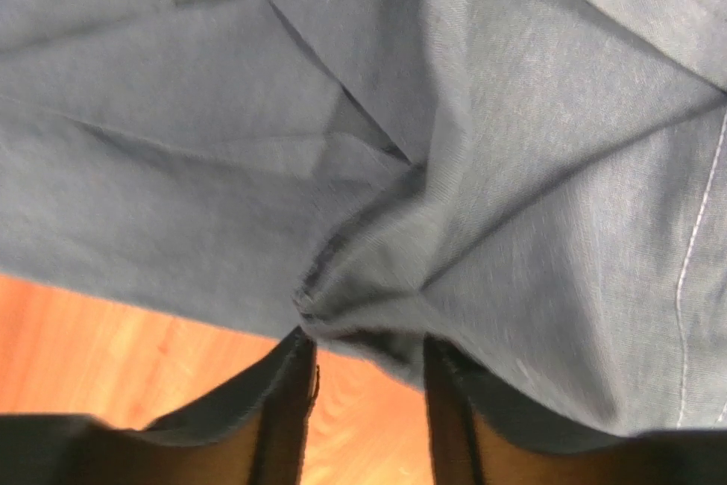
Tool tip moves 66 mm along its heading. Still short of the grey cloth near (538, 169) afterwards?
No
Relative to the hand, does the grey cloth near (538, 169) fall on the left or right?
right
